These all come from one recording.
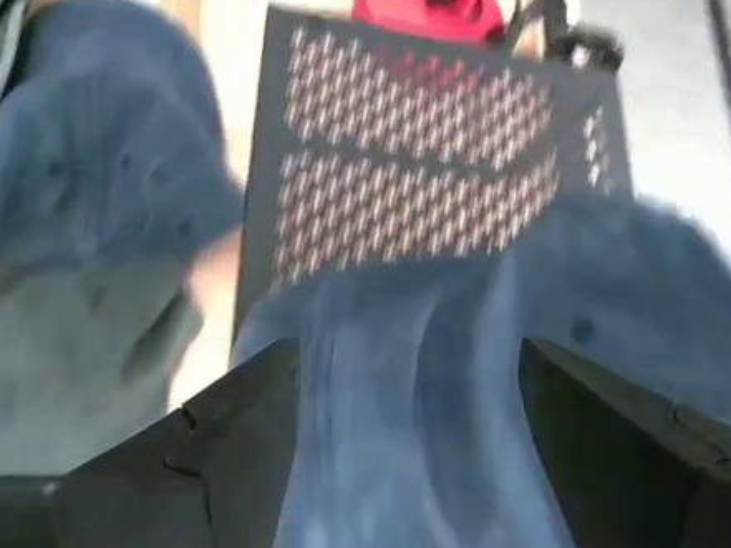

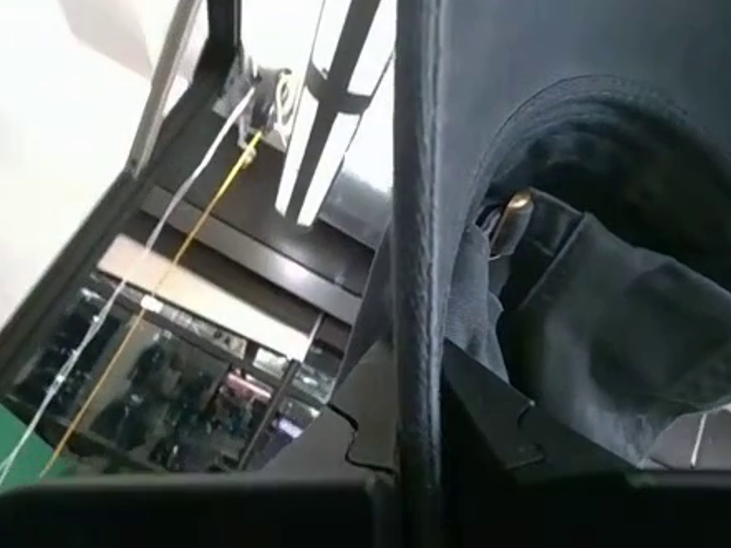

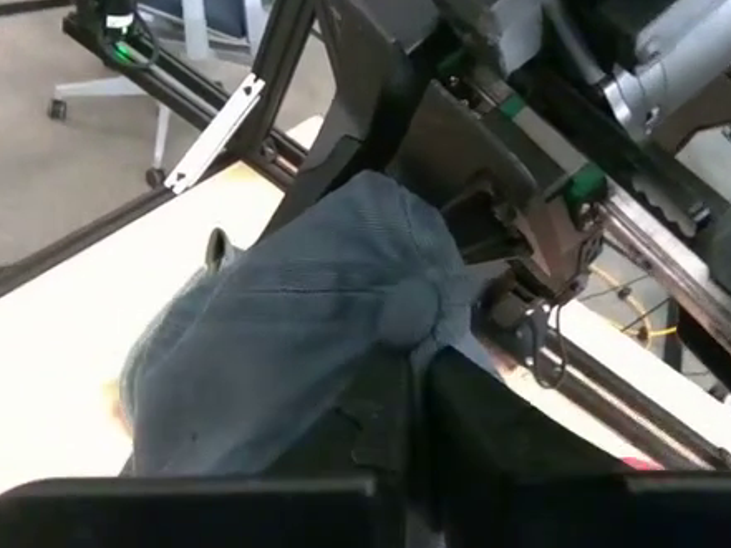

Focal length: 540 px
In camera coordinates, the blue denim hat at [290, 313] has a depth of 11.7 cm.
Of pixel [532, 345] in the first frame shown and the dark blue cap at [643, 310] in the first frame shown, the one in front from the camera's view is pixel [532, 345] in the first frame shown.
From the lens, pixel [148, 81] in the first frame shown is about 38.1 cm away.
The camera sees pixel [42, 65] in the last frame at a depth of 189.2 cm.
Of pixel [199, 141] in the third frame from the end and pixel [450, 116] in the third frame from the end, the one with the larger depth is pixel [199, 141] in the third frame from the end.
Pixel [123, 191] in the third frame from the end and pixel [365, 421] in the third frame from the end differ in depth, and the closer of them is pixel [365, 421] in the third frame from the end.
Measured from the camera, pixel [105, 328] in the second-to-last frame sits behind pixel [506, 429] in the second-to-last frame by 350.8 cm.
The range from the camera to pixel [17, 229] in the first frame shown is 36.3 cm.
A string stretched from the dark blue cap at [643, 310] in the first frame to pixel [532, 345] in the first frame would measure 13.9 cm.
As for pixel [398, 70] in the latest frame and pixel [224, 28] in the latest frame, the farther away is pixel [224, 28] in the latest frame.
